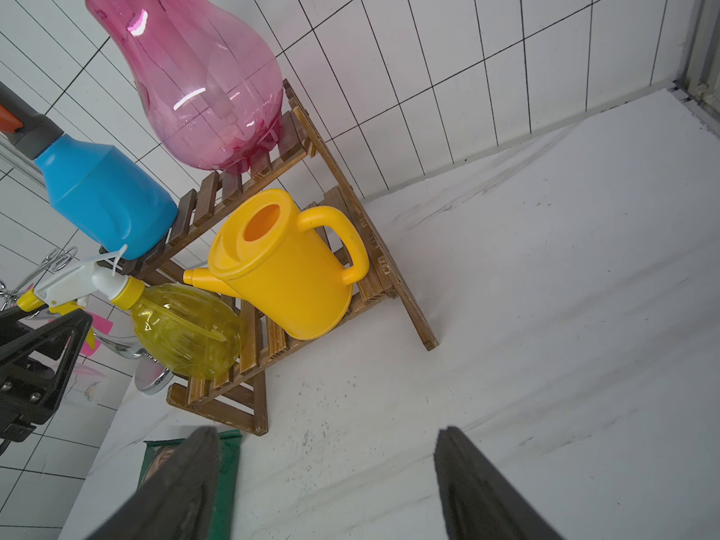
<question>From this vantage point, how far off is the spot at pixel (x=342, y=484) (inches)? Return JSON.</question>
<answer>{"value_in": 14.6}</answer>
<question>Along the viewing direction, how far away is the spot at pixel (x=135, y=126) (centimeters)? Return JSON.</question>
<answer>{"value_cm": 58.0}</answer>
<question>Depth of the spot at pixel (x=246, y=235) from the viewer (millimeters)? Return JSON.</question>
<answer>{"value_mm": 256}</answer>
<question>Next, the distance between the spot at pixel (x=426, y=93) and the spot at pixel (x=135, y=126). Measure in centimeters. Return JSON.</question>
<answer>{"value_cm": 58.0}</answer>
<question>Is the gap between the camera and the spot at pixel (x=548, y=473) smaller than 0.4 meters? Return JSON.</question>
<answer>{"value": true}</answer>
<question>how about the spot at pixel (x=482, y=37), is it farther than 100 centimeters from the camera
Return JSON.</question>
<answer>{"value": false}</answer>
